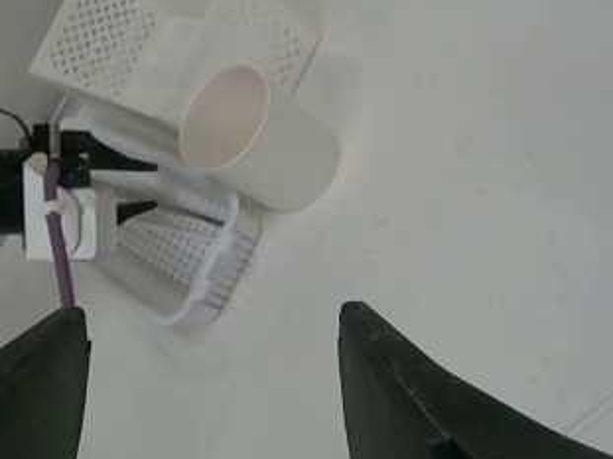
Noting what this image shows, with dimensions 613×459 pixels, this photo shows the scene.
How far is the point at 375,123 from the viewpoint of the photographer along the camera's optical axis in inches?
20.67

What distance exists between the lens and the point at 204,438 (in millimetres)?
516

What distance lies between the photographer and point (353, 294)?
0.486 metres

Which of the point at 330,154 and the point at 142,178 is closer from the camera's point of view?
the point at 330,154

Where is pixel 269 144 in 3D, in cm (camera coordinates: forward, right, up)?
(47.6, -2.3, 5.2)

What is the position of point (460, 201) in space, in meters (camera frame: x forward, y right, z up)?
(0.466, 0.089, 0.016)

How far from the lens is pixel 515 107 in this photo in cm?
46.6

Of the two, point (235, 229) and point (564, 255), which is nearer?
point (564, 255)

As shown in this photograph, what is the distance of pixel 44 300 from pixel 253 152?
311 millimetres

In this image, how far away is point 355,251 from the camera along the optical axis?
0.497 meters

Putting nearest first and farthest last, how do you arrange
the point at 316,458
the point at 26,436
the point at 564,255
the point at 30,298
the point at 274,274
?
1. the point at 26,436
2. the point at 564,255
3. the point at 316,458
4. the point at 274,274
5. the point at 30,298

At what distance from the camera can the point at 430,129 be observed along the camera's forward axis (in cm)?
49.5

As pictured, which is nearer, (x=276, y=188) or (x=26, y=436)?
(x=26, y=436)

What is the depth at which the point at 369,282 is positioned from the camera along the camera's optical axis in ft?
1.582

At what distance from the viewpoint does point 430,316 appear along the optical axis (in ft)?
1.477

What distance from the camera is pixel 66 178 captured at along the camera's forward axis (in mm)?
419

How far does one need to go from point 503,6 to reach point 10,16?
0.555m

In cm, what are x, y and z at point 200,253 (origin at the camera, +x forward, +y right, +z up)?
(57.3, -7.9, -1.8)

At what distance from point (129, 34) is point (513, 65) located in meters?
0.362

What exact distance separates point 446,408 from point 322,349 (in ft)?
1.301

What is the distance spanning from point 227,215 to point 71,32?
237 millimetres

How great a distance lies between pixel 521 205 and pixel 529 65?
8.9 centimetres

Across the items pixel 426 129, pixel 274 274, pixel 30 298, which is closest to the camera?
pixel 426 129
